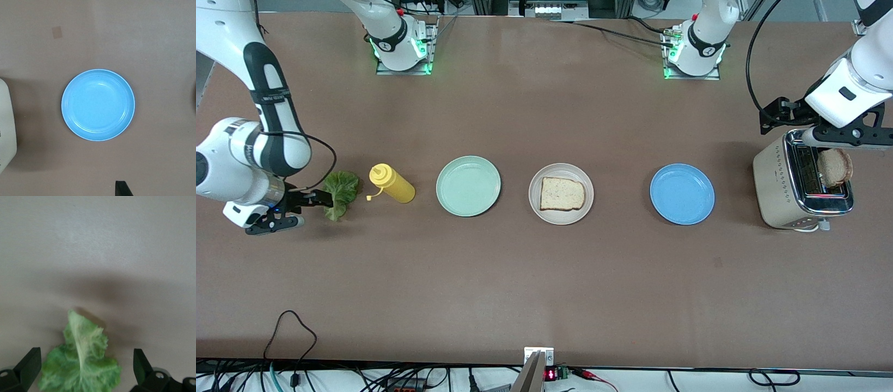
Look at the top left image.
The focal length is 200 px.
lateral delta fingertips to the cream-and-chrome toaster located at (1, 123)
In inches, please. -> left by 6.0 inches
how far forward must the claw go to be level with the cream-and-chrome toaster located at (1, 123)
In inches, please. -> 12.2 inches
